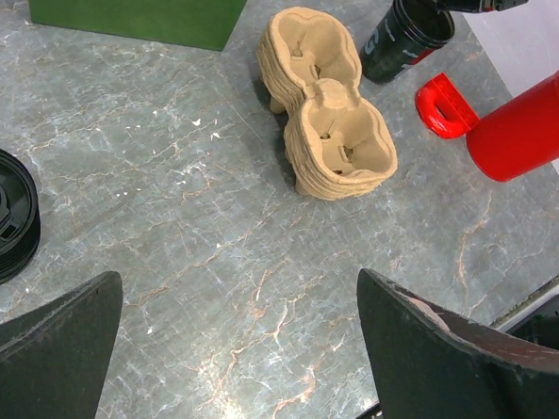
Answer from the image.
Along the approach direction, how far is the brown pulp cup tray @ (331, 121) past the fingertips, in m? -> Around 0.291 m forward.
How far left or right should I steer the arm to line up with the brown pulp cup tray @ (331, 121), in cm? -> My estimate is 10.1 cm to the right.
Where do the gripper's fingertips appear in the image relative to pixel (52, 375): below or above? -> The gripper's fingertips appear above pixel (52, 375) in the image.
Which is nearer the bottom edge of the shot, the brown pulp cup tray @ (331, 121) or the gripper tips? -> The gripper tips are closer to the bottom edge than the brown pulp cup tray @ (331, 121).
